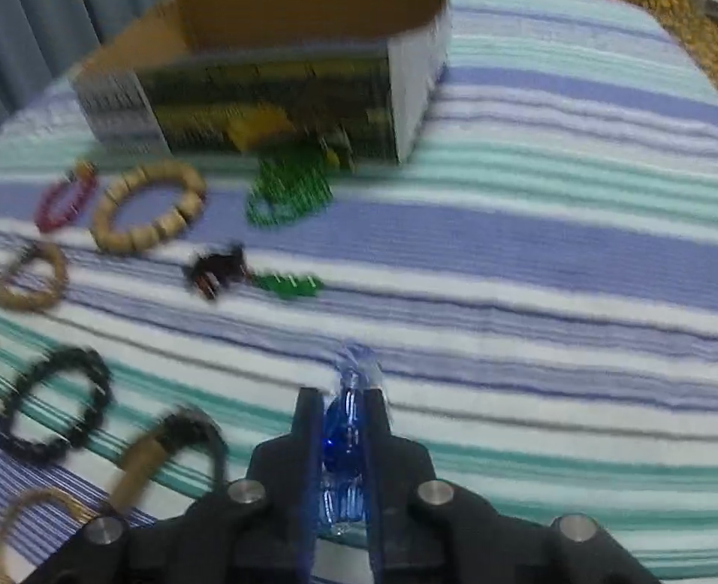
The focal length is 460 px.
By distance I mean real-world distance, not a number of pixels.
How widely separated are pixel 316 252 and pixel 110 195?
0.564 feet

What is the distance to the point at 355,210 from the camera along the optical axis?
26.9 cm

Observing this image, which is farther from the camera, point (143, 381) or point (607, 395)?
point (143, 381)

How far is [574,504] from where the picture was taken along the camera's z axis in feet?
0.496

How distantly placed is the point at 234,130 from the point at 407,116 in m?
0.122

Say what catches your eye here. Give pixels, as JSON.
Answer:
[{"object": "blue glass-bead chain", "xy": [343, 458]}]

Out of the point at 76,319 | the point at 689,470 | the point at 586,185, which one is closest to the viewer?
the point at 689,470

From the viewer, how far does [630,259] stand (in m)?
0.221

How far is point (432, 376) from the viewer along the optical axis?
196 millimetres

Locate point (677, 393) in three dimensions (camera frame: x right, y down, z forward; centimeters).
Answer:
(14.5, 4.7, 17.0)

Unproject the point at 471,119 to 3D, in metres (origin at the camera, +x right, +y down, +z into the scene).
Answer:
(0.084, -0.127, 0.319)

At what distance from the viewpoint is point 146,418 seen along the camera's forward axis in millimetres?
196

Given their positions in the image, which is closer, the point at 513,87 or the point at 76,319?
the point at 76,319

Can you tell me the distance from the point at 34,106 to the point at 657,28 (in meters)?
0.880

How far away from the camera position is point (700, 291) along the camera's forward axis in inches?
7.91

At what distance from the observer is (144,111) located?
30.7 centimetres

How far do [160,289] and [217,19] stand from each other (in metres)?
0.345

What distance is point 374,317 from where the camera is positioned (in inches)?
8.65
